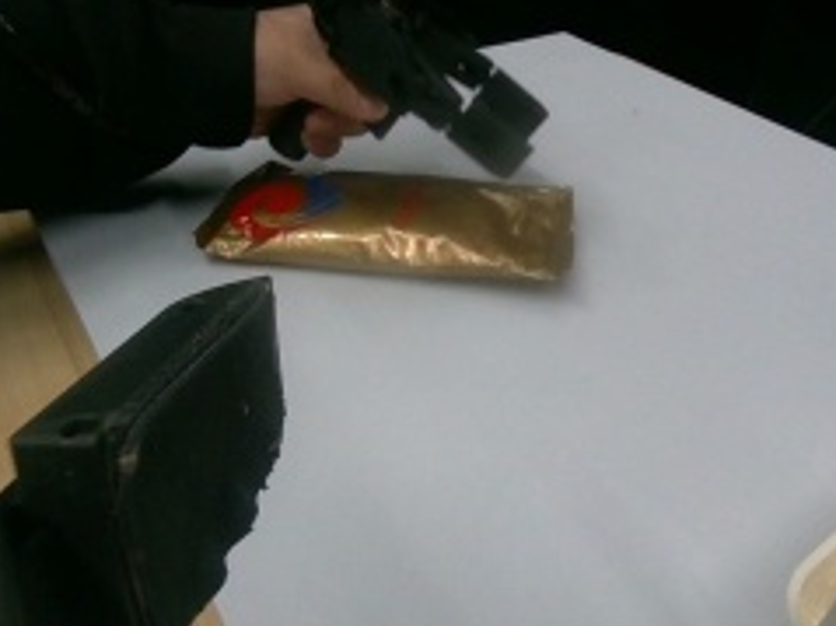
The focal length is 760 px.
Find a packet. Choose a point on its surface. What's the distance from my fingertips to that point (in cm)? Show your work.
Where the fingertips would meet: pixel (568, 344), depth ≈ 11.2 cm
Packet: pixel (400, 225), depth ≈ 39.8 cm
Forward = object depth - fingertip depth = 39.8 - 11.2 = 28.6 cm
Right of the fingertips ≈ -6.5 cm
Down from the fingertips ≈ -4.1 cm
Straight-line distance = √(forward² + right² + down²) = √(28.6² + (-6.5)² + (-4.1)²) = 29.6 cm
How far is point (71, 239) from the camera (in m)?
0.42
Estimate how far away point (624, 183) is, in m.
0.50
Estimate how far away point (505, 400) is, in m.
0.33
